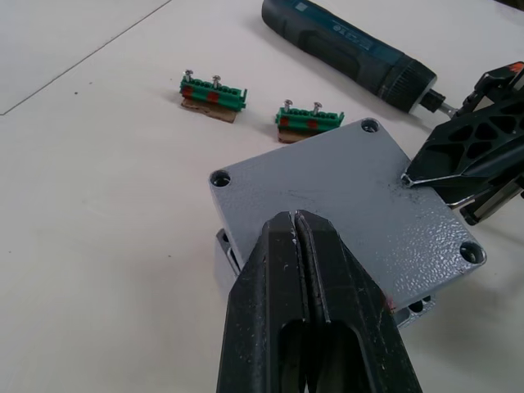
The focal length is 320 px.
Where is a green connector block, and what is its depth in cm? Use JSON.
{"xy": [228, 97], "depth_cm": 23.0}
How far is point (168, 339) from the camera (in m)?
0.149
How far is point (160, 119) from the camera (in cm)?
22.5
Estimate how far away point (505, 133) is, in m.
0.122
